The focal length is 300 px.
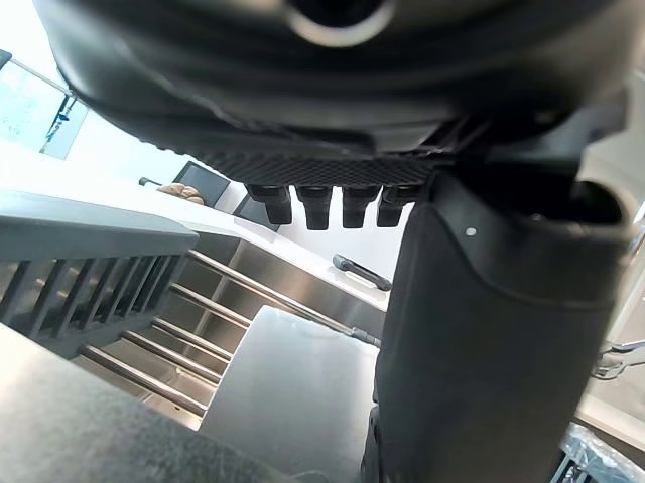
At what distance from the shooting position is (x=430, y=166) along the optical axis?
0.063 metres

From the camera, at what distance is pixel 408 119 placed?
4.9 centimetres

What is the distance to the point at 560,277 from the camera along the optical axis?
4.6 centimetres

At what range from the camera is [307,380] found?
0.124 m

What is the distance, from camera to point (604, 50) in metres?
0.039

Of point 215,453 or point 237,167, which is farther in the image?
point 237,167

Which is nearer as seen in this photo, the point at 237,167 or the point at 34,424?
the point at 34,424

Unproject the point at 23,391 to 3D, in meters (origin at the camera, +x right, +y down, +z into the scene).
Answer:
(-0.051, 0.022, 0.048)

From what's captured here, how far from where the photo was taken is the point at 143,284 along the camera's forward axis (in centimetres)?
17.5

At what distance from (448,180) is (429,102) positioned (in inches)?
0.59

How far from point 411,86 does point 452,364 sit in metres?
0.047

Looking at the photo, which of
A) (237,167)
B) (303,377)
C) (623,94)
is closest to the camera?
(623,94)

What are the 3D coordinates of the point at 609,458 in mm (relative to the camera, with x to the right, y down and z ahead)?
(184, 135, 199)

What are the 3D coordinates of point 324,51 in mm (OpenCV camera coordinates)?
(-2, -28, 41)

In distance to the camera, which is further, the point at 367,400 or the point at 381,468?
the point at 367,400

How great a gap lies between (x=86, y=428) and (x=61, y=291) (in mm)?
92

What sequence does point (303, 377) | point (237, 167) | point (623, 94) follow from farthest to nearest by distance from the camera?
point (303, 377) > point (237, 167) > point (623, 94)

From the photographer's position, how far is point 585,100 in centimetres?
4.5

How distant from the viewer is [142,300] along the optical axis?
7.20 inches

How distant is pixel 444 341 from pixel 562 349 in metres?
0.019

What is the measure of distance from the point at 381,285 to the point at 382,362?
0.823 m

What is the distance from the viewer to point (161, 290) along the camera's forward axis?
0.202m

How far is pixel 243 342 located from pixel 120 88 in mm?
103
